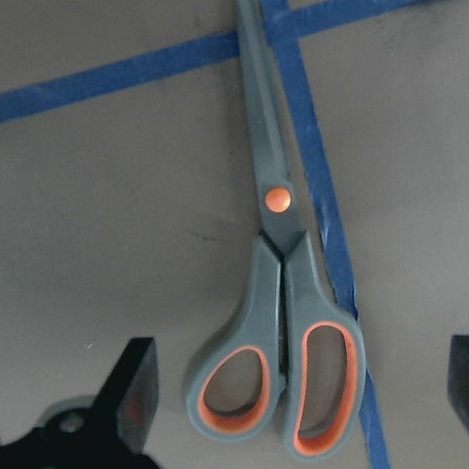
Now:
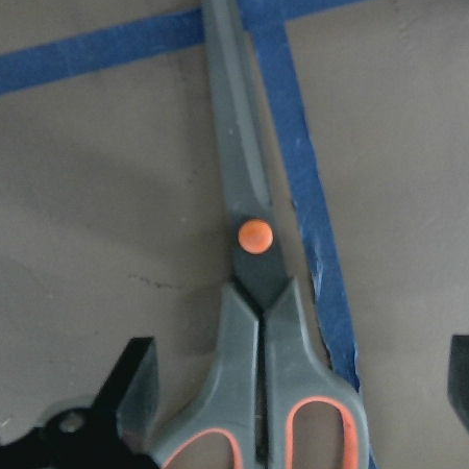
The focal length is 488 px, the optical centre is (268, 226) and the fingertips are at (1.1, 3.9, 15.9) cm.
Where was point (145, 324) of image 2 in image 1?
[194, 268]
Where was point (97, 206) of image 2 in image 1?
[160, 180]
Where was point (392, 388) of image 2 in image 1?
[383, 317]
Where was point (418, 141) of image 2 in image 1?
[400, 125]
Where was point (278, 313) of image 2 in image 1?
[295, 258]
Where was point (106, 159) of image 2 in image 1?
[167, 145]
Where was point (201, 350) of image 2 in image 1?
[237, 288]
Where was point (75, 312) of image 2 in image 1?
[143, 260]
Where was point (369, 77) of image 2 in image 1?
[362, 78]
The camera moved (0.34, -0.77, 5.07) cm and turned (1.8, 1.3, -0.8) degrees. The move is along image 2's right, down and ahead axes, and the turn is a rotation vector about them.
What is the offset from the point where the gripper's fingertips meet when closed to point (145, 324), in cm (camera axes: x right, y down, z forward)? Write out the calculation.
In image 1: (194, 268)
Lens distortion: small
Corrected for the turn = (194, 268) rotated by (-1.8, -1.3, 0.8) degrees = (182, 283)
Shift in y = 283 − 324 = -41 px
Pixels from centre = 283 − 226 = 57 px
Depth = (focal length × move down − pixels from centre × move ahead) / shift = (488 × (-0.77) − 57 × 5.07) / (-41) = (-375.76 − 288.99) / (-41) = -664.75 / (-41) = 16.2 cm
Right of the camera = (x − centre x) × depth / focal length = (145 − 268) × 16.2 / 488 = -4.1 cm
Down from the camera = (y − centre y) × depth / focal length = (324 − 226) × 16.2 / 488 = 3.3 cm
Offset = (right, down, depth) − fingertips = (-4.1, 3.3, 16.2) − (1.1, 3.9, 15.9) = (-5.2, -0.6, 0.3) cm
Between the fingers? no
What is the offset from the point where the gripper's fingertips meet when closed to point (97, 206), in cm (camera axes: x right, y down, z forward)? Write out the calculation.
In image 1: (160, 180)
Lens distortion: small
Corrected for the turn = (160, 180) rotated by (-1.8, -1.3, 0.8) degrees = (149, 194)
Shift in x = 149 − 97 = 52 px
Pixels from centre = 149 − 268 = -119 px
Depth = (focal length × move right − pixels from centre × move ahead) / shift = (488 × 0.34 − (-119) × 5.07) / 52 = (165.92 − (-603.33)) / 52 = 769.25 / 52 = 14.8 cm
Right of the camera = (x − centre x) × depth / focal length = (97 − 268) × 14.8 / 488 = -5.2 cm
Down from the camera = (y − centre y) × depth / focal length = (206 − 226) × 14.8 / 488 = -0.6 cm
Offset = (right, down, depth) − fingertips = (-5.2, -0.6, 14.8) − (1.1, 3.9, 15.9) = (-6.3, -4.5, -1.1) cm
Between the fingers? no
